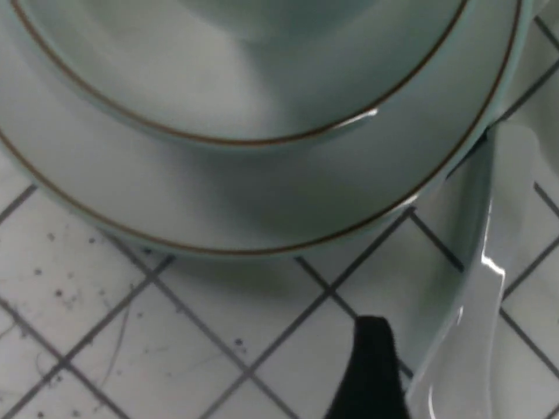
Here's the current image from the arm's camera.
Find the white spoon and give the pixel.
(488, 244)

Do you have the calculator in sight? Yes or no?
no

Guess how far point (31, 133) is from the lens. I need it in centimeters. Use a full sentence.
Along the camera's viewing axis, point (31, 133) is 16.9 cm out.

